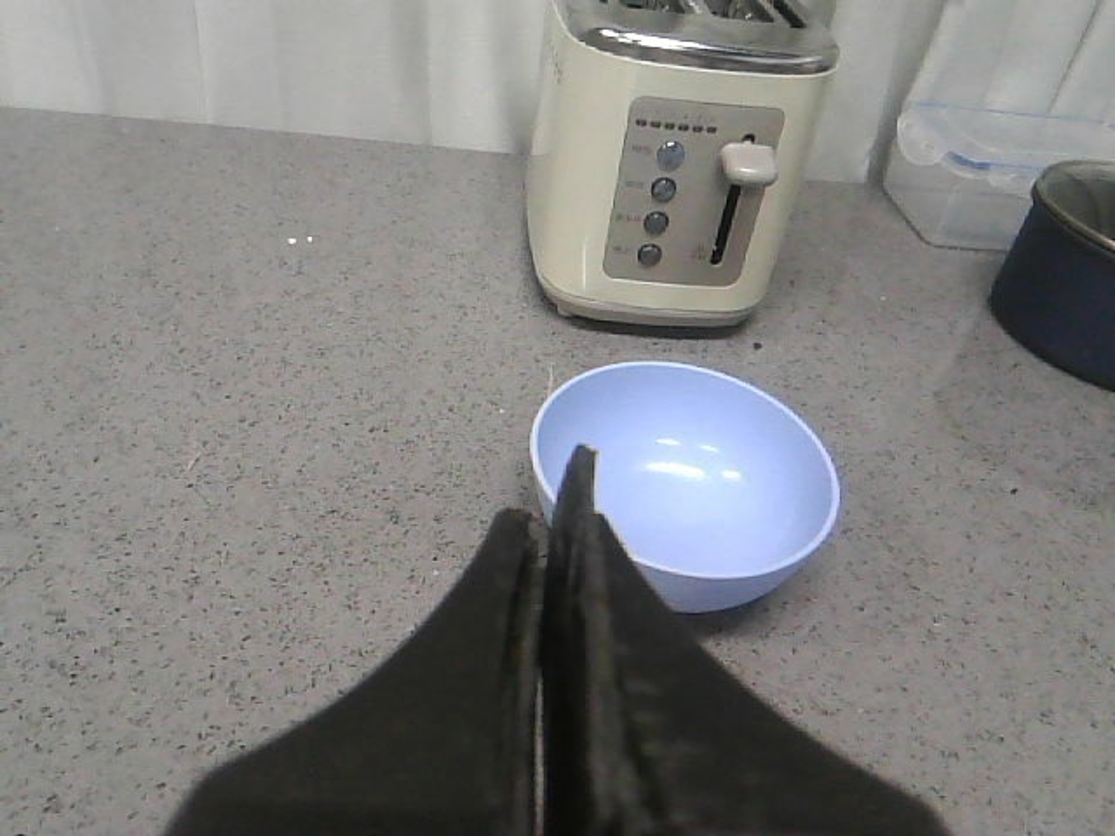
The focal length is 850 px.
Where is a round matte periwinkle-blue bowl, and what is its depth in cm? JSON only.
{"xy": [683, 483], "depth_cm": 42.7}
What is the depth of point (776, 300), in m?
0.59
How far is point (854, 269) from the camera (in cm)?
64.3
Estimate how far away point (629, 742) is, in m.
0.07
